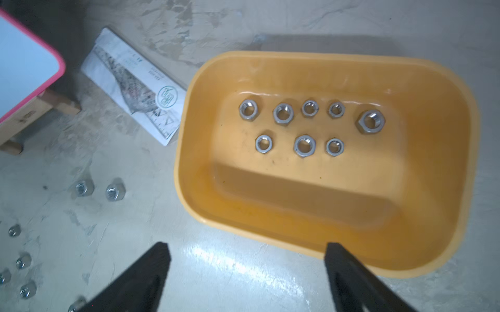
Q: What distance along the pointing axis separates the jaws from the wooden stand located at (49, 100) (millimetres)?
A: 203mm
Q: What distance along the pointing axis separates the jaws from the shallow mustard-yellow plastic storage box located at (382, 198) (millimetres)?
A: 93mm
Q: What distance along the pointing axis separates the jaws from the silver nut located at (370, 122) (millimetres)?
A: 132mm
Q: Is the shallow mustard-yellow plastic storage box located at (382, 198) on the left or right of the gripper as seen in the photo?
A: right
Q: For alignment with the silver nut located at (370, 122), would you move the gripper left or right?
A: right
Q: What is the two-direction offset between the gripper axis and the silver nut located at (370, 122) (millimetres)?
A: 139mm right, 29mm up
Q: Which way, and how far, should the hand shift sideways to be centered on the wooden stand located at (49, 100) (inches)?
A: 11.7in left
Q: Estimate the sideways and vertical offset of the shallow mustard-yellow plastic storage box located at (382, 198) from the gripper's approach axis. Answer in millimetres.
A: 150mm right, 41mm down
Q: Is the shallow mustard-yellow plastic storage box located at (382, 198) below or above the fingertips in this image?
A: above
